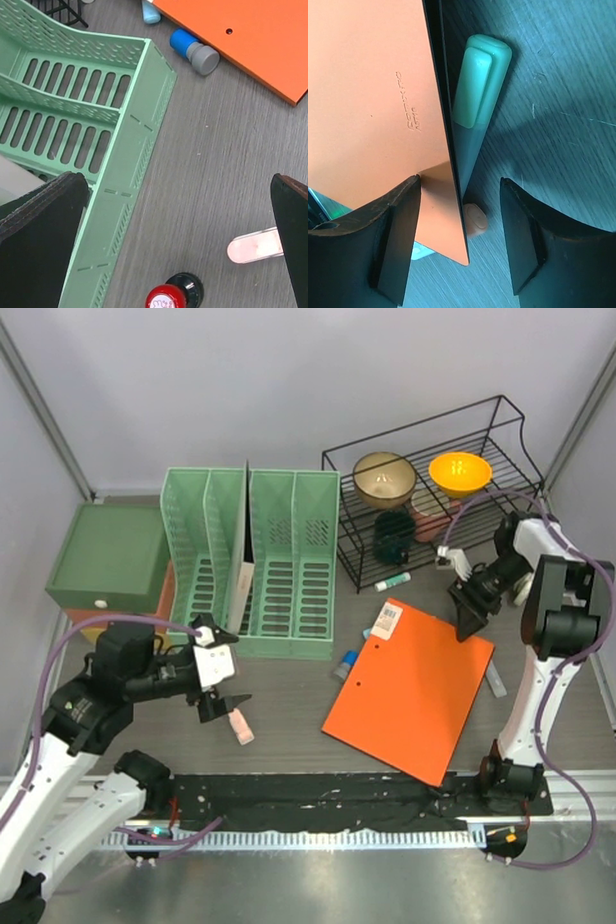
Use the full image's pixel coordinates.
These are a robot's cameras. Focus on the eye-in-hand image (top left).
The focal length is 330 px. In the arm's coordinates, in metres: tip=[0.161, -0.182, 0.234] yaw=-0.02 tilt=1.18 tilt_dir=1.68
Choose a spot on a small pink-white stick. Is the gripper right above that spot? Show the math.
Small pink-white stick: at (254, 246)
Where the gripper would land: (242, 213)
Gap right in the picture ≈ 0.015 m
Gap up in the picture ≈ -0.033 m
Picture right, in the arm's axes = (cos(yaw), sin(yaw)) = (cos(-0.02), sin(-0.02)) = (1.000, -0.020)
Picture up, in the arm's axes = (-sin(yaw), cos(yaw)) = (0.020, 1.000)
Move = gap right * picture right + gap up * picture up = 0.015 * (1.000, -0.020) + (-0.033) * (0.020, 1.000) = (0.014, -0.033) m
Target = tip + move = (0.161, -0.182) + (0.014, -0.033) = (0.175, -0.215) m
Length of the move = sqrt(0.014^2 + (-0.033)^2) = 0.036 m
Lined up (within 0.02 m)? 0.036 >= 0.02, so no
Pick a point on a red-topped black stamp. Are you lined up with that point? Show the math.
Red-topped black stamp: at (171, 304)
Where the gripper would land: (242, 213)
Gap right in the picture ≈ -0.055 m
Gap up in the picture ≈ -0.079 m
Picture right, in the arm's axes = (cos(yaw), sin(yaw)) = (cos(-0.02), sin(-0.02)) = (1.000, -0.020)
Picture up, in the arm's axes = (-sin(yaw), cos(yaw)) = (0.020, 1.000)
Move = gap right * picture right + gap up * picture up = -0.055 * (1.000, -0.020) + (-0.079) * (0.020, 1.000) = (-0.057, -0.078) m
Target = tip + move = (0.161, -0.182) + (-0.057, -0.078) = (0.104, -0.260) m
Length of the move = sqrt((-0.057)^2 + (-0.078)^2) = 0.097 m
Lined up (within 0.02 m)? 0.097 >= 0.02, so no
